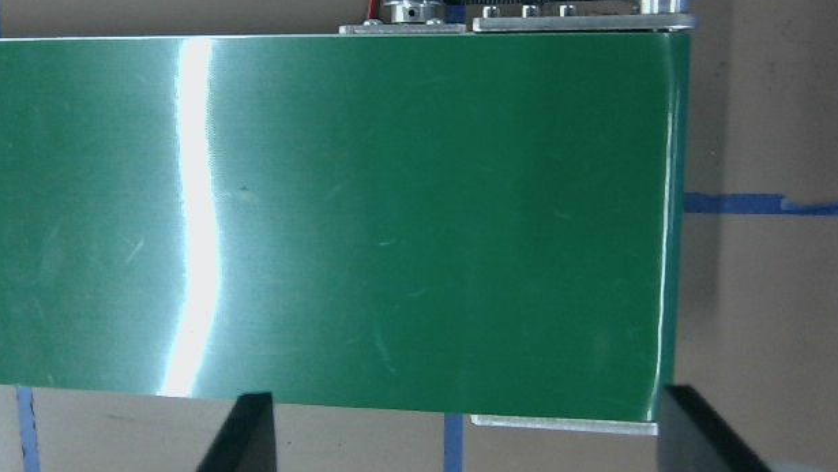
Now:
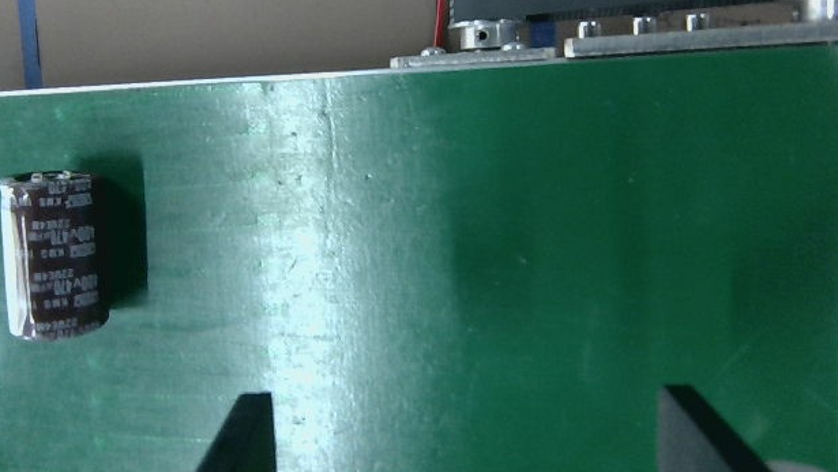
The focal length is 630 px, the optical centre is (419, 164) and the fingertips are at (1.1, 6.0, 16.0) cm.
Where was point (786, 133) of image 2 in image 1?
[624, 94]
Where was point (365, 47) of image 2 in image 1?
[309, 15]
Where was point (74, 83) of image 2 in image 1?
[35, 34]
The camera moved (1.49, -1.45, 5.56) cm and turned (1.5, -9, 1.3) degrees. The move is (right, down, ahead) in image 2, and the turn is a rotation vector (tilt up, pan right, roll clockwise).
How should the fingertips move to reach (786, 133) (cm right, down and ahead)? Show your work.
Match in image 1: (624, 94)
Lens distortion: small
With the camera's turn undone = (624, 94) rotated by (-1.5, 9, -1.3) degrees = (738, 100)
Shift in x = 738 − 786 = -48 px
Pixels from centre = 738 − 419 = 319 px
Depth = (focal length × move right − pixels from centre × move ahead) ÷ shift = (630 × 1.49 − 319 × 5.56) ÷ (-48) = (938.7 − 1773.64) ÷ (-48) = -834.94 ÷ (-48) = 17.4 cm
Right of the camera = (x − centre x) × depth ÷ focal length = (786 − 419) × 17.4 ÷ 630 = 10.1 cm
Down from the camera = (y − centre y) × depth ÷ focal length = (133 − 164) × 17.4 ÷ 630 = -0.9 cm
From the fingertips = (right, down, depth) − fingertips = (10.1, -0.9, 17.4) − (1.1, 6.0, 16.0) = (9.0, -6.9, 1.4) cm
Is that point where the fingertips would close? no
